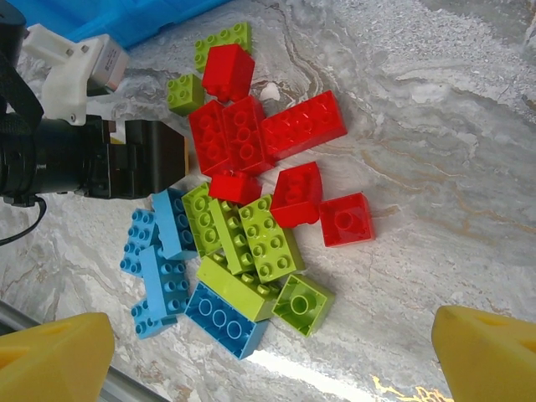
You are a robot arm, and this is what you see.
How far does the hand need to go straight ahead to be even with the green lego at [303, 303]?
About 11 cm.
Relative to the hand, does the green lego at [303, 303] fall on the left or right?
Right.
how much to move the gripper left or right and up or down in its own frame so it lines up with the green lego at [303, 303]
Right: 2 cm, then down: 10 cm.
